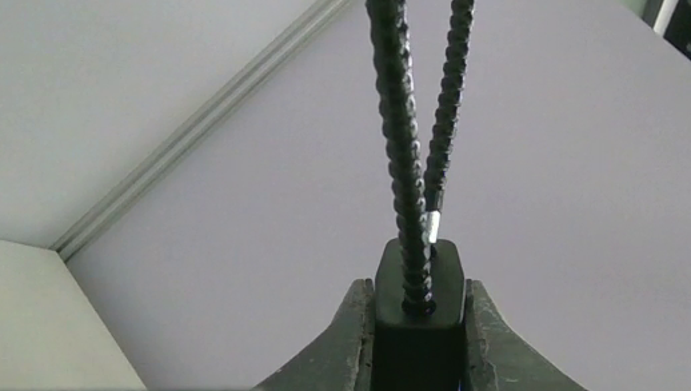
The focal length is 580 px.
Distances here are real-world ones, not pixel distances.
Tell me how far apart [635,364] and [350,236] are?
0.460 m

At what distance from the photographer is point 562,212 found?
811 mm

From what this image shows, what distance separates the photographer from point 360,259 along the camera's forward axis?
897mm

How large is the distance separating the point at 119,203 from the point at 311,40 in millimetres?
426

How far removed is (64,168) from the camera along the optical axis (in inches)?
36.60

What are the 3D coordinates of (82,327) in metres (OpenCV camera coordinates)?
(-0.384, 0.198, 0.905)

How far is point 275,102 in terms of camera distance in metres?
1.013

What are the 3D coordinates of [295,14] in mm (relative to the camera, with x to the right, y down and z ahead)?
(-78, -301, 997)

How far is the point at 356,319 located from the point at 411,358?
1.3 centimetres

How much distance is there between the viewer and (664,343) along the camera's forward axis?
0.720 metres

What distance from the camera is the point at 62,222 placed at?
1.008m

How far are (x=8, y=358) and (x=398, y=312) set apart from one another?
2.525ft

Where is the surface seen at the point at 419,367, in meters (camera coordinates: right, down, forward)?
(0.015, 0.035, 0.113)

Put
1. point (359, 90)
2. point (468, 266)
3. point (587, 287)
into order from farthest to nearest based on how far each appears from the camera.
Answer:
point (359, 90) > point (468, 266) > point (587, 287)

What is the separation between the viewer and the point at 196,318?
0.959 meters

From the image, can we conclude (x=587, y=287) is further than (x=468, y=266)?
No

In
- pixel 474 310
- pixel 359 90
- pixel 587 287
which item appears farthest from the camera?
pixel 359 90

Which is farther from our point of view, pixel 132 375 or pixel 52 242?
pixel 52 242

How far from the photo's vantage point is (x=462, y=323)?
0.110m

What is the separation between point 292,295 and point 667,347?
21.98 inches

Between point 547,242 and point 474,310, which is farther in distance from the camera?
point 547,242

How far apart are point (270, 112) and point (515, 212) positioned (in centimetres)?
44.9

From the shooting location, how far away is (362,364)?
3.66 inches
